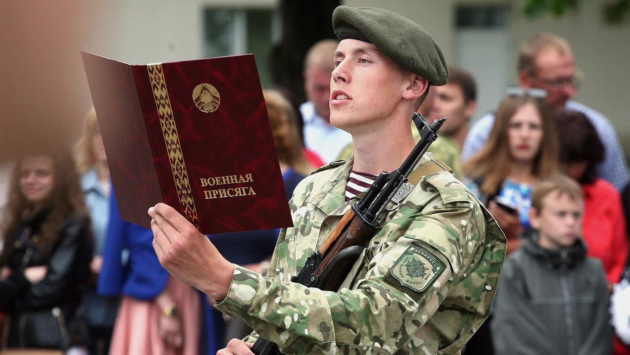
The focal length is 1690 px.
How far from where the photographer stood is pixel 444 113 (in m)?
12.6

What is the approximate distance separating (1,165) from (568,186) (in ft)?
20.6

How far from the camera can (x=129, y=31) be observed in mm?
19844

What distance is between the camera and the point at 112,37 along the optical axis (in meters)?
5.10

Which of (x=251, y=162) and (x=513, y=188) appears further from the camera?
(x=513, y=188)

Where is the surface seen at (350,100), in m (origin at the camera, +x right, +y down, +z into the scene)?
(0.10, -0.22, 4.75)

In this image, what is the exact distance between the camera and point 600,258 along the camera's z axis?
36.0 feet

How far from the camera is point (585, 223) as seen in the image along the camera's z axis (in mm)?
11203

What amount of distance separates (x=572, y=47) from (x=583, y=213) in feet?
56.1

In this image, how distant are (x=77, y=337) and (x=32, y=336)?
29 centimetres

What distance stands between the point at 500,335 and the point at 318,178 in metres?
4.50

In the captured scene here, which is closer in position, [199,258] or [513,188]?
[199,258]

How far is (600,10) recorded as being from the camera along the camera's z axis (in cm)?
2770

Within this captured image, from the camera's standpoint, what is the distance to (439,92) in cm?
1262

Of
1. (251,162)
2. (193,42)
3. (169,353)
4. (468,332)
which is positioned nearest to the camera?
(251,162)

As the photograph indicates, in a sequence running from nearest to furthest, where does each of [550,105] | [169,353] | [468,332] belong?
1. [468,332]
2. [169,353]
3. [550,105]

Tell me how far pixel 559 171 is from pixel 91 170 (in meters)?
3.06

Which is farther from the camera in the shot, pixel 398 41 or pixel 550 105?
pixel 550 105

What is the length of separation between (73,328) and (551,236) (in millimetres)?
2887

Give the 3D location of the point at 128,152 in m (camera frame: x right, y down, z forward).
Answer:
(-0.48, -0.06, 4.31)

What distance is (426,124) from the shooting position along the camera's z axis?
4.77 m

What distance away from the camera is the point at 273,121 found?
389 inches

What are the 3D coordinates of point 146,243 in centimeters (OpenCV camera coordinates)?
(-95, 38, 955)
